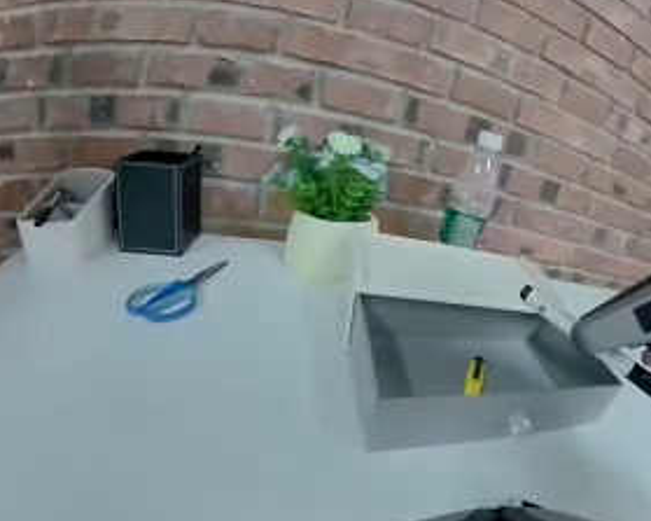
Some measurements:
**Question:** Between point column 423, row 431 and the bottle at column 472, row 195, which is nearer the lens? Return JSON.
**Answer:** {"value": "point column 423, row 431"}

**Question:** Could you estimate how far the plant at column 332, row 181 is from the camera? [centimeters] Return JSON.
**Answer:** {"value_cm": 45.2}

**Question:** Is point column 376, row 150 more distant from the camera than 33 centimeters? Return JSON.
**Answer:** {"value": true}

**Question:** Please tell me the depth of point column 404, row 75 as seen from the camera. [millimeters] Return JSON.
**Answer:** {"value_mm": 510}

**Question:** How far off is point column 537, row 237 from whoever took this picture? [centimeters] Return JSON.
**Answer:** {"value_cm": 61.2}

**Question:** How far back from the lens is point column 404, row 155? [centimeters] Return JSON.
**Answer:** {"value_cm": 55.7}

